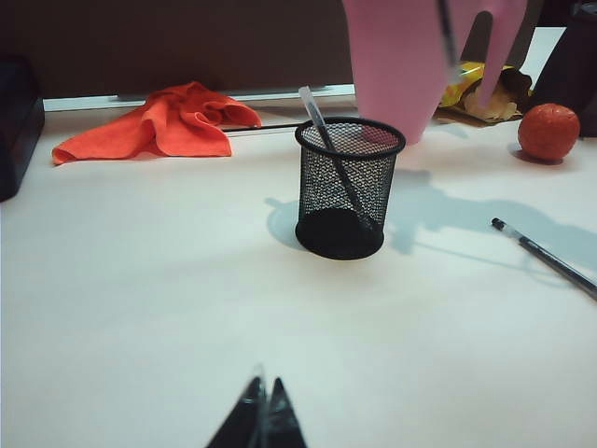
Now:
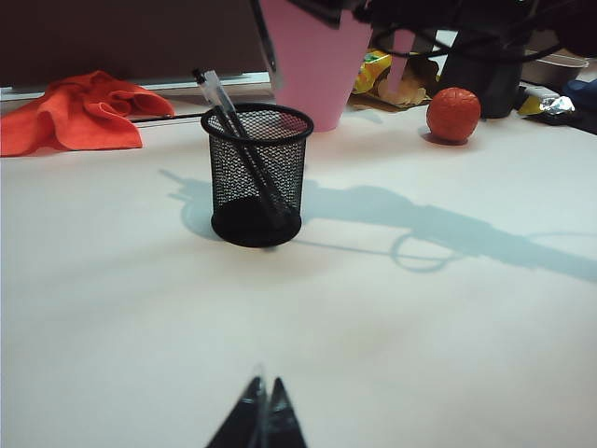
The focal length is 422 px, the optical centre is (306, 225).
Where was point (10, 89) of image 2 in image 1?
[116, 97]
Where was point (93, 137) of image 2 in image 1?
[188, 145]
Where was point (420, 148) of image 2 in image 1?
[510, 166]
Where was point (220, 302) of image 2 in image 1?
[302, 311]
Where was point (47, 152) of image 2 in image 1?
[147, 157]
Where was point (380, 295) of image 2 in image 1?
[465, 319]
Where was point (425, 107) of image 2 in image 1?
[516, 123]
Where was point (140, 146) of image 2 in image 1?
[229, 154]
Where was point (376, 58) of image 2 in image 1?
[465, 71]
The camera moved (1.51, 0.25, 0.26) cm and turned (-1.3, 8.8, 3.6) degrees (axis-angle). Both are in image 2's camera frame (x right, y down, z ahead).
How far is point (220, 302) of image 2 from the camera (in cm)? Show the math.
Same point in image 1: (302, 311)
Lens distortion: small
Corrected for the turn = (302, 311) rotated by (1.3, -8.8, -3.6) degrees = (242, 304)
Shift in x = 242 - 220 = 22 px
Pixels from centre = 242 - 306 = -64 px
Depth = (focal length * move right - pixels from centre * move ahead) / shift = (422 * 1.51 - (-64) * 0.26) / 22 = (637.22 - (-16.64)) / 22 = 653.86 / 22 = 29.7 cm
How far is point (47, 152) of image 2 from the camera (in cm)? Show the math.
Same point in image 1: (147, 157)
Lens distortion: small
Corrected for the turn = (147, 157) rotated by (1.3, -8.8, -3.6) degrees = (62, 155)
Shift in x = 62 - 47 = 15 px
Pixels from centre = 62 - 306 = -244 px
Depth = (focal length * move right - pixels from centre * move ahead) / shift = (422 * 1.51 - (-244) * 0.26) / 15 = (637.22 - (-63.44)) / 15 = 700.66 / 15 = 46.7 cm
